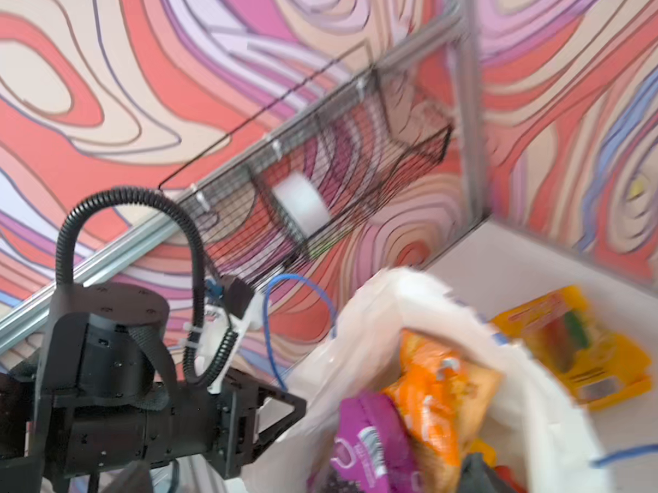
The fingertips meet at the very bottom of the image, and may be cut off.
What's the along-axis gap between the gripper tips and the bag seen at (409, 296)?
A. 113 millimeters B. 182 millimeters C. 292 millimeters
C
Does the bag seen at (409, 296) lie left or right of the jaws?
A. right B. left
A
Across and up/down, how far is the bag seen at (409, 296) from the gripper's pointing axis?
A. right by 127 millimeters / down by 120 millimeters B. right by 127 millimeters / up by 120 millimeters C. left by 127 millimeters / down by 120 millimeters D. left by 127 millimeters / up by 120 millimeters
A
